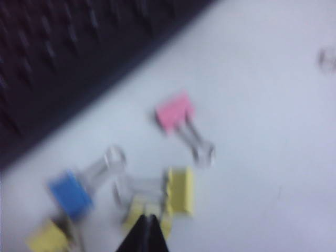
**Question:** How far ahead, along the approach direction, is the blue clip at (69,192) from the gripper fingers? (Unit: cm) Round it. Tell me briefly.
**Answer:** Still 4cm.

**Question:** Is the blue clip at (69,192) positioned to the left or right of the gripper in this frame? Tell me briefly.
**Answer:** From what I can see, left.

